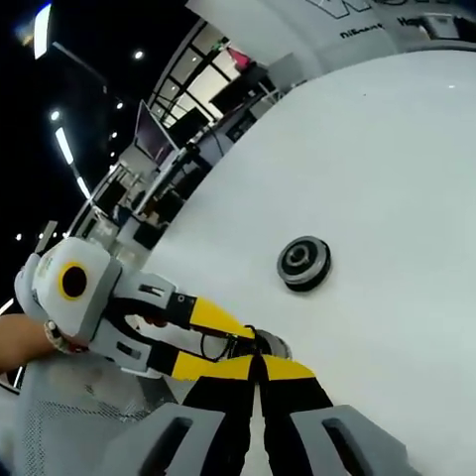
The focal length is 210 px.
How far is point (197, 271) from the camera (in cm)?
29.3
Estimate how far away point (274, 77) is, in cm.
168.2
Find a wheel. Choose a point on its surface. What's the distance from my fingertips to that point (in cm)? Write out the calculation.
Where the fingertips would meet: pixel (263, 347), depth ≈ 12.5 cm
Wheel: pixel (304, 262), depth ≈ 15.2 cm
Ahead = object depth - fingertip depth = 15.2 - 12.5 = 2.7 cm
Right of the fingertips ≈ 3.1 cm
Down from the fingertips ≈ -5.4 cm
Distance = sqrt(ahead^2 + right^2 + down^2) = sqrt(2.7^2 + 3.1^2 + (-5.4)^2) = 6.8 cm
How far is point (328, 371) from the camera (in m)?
0.113
